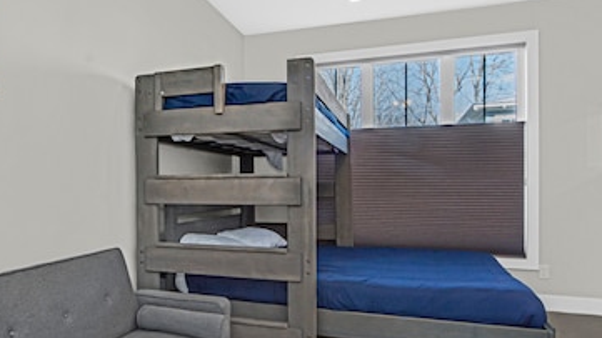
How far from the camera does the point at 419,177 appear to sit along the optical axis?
477 cm

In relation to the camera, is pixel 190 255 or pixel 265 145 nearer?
pixel 190 255

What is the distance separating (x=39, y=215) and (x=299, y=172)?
1.33 meters

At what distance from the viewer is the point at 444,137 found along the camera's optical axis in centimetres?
475

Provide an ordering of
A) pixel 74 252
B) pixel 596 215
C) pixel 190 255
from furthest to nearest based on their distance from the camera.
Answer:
1. pixel 596 215
2. pixel 190 255
3. pixel 74 252

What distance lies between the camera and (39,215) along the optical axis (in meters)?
1.96

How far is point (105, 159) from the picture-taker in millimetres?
2468

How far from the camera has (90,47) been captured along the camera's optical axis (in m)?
2.39

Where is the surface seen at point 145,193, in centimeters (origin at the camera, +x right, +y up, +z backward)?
(-94, -15, -264)

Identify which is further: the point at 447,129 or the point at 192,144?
the point at 447,129

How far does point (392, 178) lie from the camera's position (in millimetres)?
4811

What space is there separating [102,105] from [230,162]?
2.20 metres

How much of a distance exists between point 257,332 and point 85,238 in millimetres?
1089

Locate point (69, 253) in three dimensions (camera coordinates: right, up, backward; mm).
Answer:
(-1181, -433, -2143)

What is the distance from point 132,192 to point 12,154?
3.12 ft

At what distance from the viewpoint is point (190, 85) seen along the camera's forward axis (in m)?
2.58

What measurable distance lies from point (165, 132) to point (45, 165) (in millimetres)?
769

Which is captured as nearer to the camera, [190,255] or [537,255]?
[190,255]

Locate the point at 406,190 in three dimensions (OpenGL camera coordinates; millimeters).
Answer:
(995, -225, -4785)

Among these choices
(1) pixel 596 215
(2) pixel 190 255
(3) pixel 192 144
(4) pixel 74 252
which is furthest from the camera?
(1) pixel 596 215

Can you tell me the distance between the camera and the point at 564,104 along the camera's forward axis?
4.50m

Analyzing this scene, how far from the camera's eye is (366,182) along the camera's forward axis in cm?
485

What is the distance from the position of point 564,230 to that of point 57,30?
438cm
